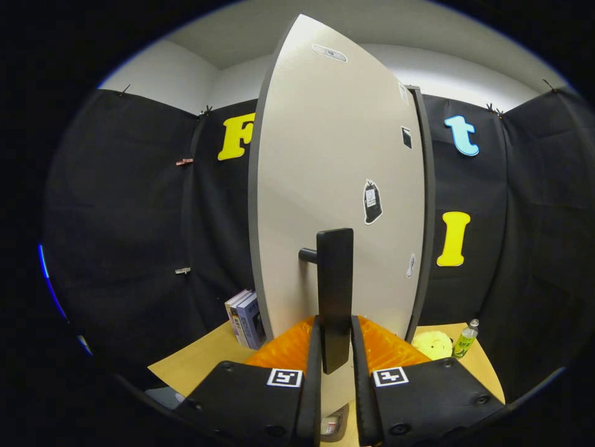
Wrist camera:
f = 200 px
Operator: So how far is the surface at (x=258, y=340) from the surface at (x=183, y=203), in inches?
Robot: ~34 in.
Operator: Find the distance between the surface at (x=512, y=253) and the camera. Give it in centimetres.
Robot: ~54 cm.
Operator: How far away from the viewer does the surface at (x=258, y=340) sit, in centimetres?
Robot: ~64 cm.
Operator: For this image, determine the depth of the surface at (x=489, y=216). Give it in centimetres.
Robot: ~63 cm.
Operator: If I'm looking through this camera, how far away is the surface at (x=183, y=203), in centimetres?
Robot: ~101 cm.
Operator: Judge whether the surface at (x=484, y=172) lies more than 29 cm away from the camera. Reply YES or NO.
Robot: YES.
